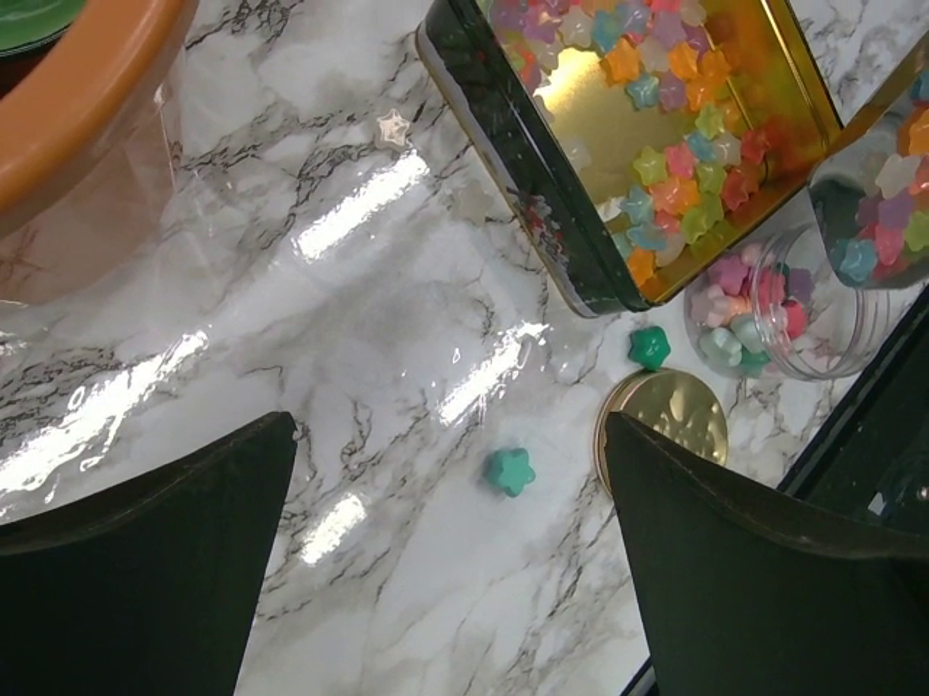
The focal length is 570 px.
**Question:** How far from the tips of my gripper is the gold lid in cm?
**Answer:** 19.7 centimetres.

